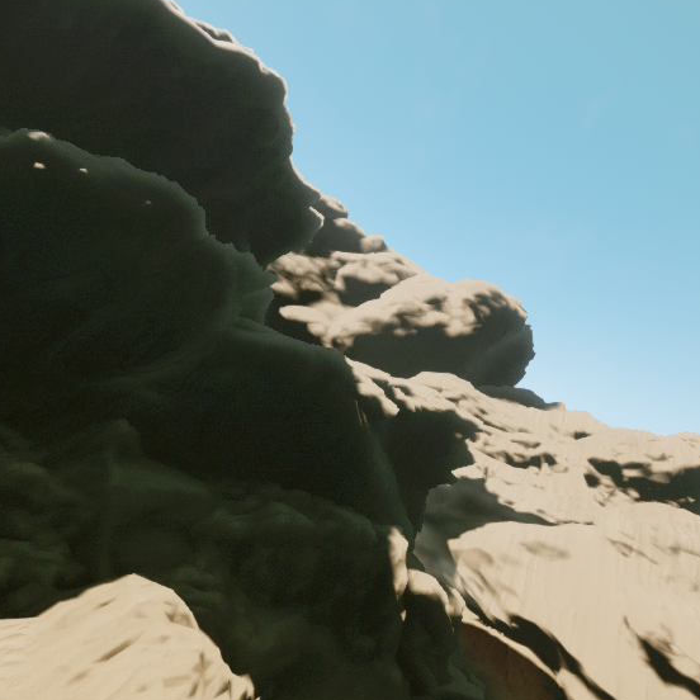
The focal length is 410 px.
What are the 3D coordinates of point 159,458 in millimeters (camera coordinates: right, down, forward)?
(-9890, 5549, 21427)

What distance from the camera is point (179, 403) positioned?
2371 cm

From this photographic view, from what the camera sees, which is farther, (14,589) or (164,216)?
(164,216)

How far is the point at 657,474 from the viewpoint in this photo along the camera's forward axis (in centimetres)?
5167

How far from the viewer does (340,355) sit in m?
32.0

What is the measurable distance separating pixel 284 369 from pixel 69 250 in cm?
1349

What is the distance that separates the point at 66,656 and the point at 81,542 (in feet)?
18.3

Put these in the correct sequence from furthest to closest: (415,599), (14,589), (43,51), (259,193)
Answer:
(259,193), (43,51), (415,599), (14,589)

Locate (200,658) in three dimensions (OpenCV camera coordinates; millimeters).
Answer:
(-3831, 7901, 10880)

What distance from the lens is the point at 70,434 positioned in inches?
783

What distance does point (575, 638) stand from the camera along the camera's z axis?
110 feet

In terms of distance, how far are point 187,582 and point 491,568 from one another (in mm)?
35756

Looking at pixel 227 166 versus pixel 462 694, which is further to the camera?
pixel 227 166

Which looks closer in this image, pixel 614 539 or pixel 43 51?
pixel 43 51

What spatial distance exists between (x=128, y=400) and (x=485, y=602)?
3806 cm

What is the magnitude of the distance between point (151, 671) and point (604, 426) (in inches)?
2877

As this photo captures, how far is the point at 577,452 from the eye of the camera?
5575cm

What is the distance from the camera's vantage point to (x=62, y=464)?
17.6 metres

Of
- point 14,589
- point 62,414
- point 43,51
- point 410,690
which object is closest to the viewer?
point 14,589

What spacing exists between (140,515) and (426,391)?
2789cm

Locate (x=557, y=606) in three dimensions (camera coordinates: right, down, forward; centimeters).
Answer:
(1798, 2214, 3617)

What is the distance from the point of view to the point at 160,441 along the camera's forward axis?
71.6 feet

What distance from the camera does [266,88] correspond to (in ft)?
136
